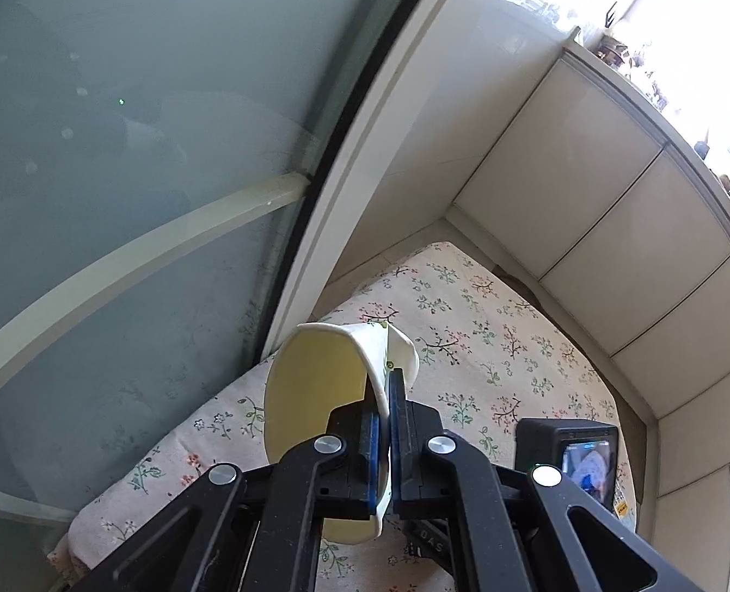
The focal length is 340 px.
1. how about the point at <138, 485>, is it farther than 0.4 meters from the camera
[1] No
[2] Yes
[1]
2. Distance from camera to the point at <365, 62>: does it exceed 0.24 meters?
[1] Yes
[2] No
[2]
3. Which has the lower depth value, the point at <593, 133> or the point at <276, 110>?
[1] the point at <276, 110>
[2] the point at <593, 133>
[1]
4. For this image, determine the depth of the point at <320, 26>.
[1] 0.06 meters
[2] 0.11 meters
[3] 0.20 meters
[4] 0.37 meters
[2]
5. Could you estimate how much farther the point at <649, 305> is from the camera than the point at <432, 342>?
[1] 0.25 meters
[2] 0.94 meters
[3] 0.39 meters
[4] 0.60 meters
[3]
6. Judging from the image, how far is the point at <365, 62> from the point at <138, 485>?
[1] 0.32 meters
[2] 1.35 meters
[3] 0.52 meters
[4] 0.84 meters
[1]
